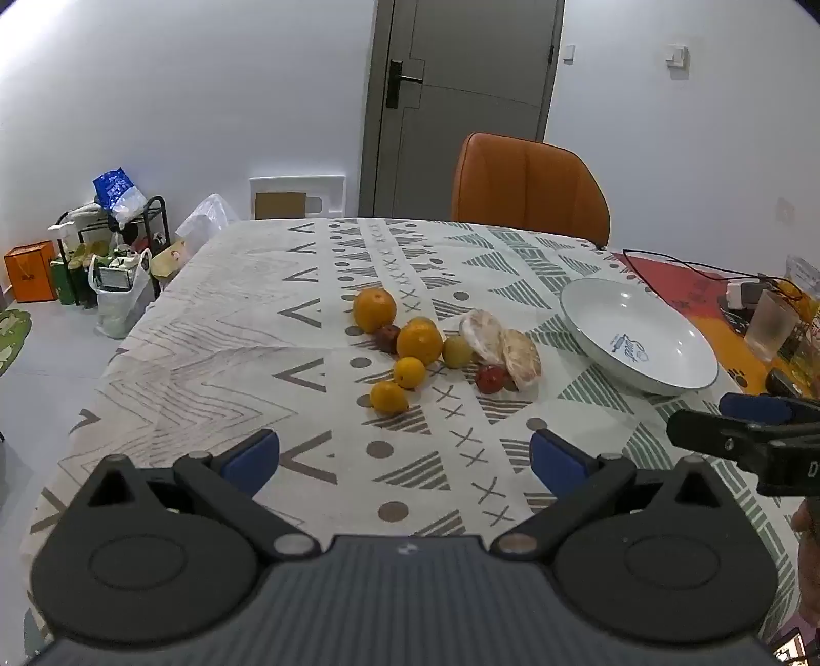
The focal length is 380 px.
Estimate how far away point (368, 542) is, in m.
0.06
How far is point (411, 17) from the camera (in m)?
1.21
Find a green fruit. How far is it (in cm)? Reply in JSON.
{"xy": [456, 354], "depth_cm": 31.7}
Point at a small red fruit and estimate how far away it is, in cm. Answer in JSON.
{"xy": [491, 378], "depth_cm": 29.5}
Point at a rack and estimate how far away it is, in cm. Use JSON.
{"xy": [155, 206], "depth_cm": 147.3}
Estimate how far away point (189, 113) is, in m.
1.29
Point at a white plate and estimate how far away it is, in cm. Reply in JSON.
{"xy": [641, 340], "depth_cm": 39.0}
